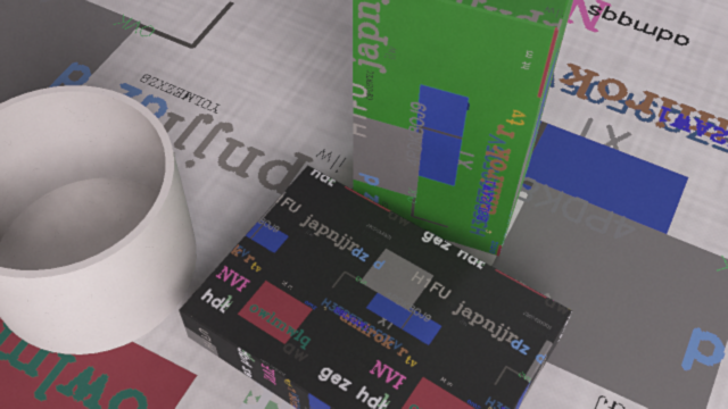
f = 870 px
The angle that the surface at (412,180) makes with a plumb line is 0 degrees.
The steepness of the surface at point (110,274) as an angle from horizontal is 90 degrees.
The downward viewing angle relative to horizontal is 55 degrees.
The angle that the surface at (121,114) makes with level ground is 90 degrees.
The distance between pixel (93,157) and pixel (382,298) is 0.168 m.
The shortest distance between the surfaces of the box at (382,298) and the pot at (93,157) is 0.015 m.
